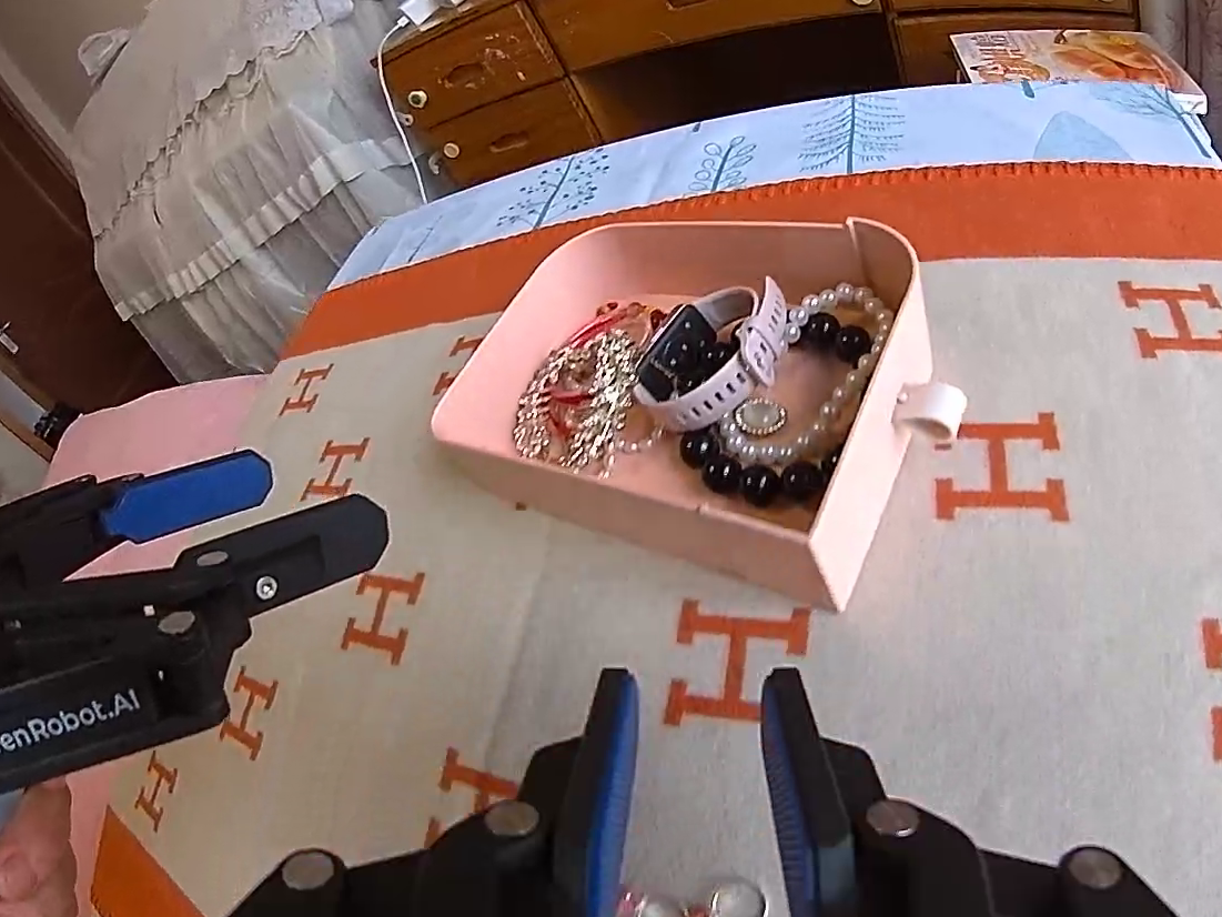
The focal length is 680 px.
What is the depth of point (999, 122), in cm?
31.7
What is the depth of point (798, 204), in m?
0.33
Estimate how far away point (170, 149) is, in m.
1.09
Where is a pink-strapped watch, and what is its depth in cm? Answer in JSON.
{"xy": [685, 350], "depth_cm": 27.6}
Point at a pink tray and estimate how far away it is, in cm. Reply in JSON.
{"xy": [654, 501], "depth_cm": 20.4}
